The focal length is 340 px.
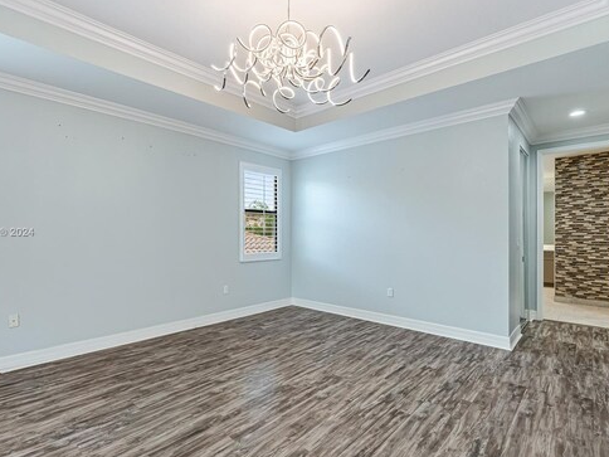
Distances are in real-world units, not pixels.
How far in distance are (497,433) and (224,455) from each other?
180 cm

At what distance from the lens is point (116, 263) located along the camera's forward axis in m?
3.79

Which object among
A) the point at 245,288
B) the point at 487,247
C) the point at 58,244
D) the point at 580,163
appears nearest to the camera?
the point at 58,244

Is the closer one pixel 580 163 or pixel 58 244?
pixel 58 244

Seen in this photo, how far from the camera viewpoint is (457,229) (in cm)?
443

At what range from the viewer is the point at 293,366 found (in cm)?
333

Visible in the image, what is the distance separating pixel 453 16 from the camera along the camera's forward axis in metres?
2.92

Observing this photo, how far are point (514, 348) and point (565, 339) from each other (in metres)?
0.94

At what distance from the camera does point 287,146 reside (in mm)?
5733

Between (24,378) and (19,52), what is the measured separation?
2.82 meters

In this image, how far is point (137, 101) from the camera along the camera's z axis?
12.0 ft

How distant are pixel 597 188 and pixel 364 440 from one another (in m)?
6.73

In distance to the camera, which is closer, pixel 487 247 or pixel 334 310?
pixel 487 247

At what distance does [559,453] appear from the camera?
2.17 metres

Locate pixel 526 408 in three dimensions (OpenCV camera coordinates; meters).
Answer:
(1.67, 1.37, 2.70)

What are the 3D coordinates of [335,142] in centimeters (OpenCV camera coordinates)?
(47, -138, 552)

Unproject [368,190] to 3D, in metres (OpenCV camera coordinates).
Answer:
(0.94, -0.57, 5.23)

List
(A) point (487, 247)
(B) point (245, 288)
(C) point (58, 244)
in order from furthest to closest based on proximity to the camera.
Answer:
(B) point (245, 288)
(A) point (487, 247)
(C) point (58, 244)

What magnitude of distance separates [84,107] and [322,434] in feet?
12.9

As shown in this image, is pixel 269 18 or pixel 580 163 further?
pixel 580 163

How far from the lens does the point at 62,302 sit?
3.34m

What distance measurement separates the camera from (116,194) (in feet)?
12.5

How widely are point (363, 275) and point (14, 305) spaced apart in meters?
4.31
